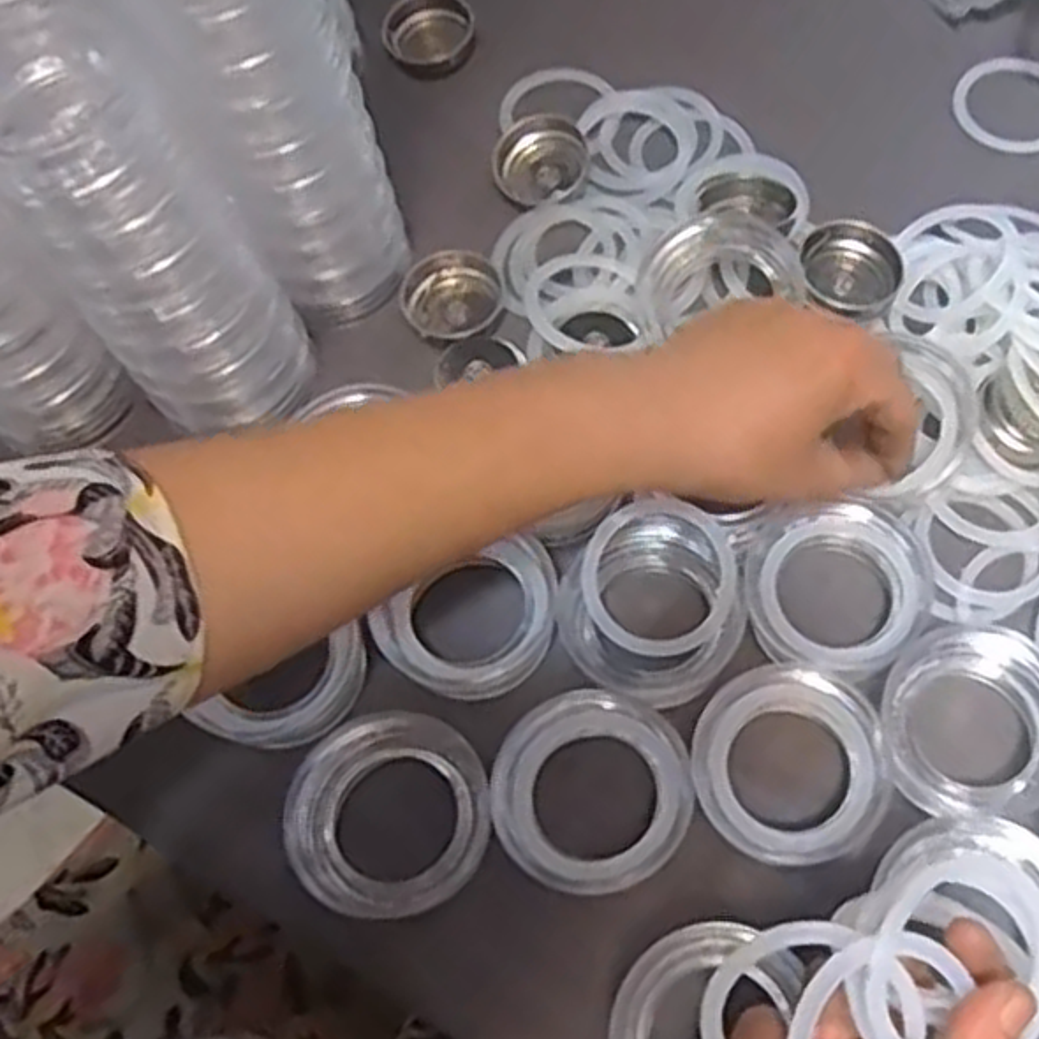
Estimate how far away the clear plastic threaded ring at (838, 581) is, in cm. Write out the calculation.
Opposite edges: (744, 591), (933, 591)
Actual size ~ 7.1 cm
Apparent size = 933 - 744 = 189 px
Focal length ~ 1120 px
Distance = focal length * actual size / apparent size = 1120 * 7.1 / 189 = 42.1 cm
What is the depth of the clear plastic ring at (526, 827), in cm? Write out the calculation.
Opposite edges: (591, 690), (591, 896)
Actual size ~ 7.3 cm
Apparent size = 896 - 690 = 206 px
Distance = focal length * actual size / apparent size = 1120 * 7.3 / 206 = 39.7 cm
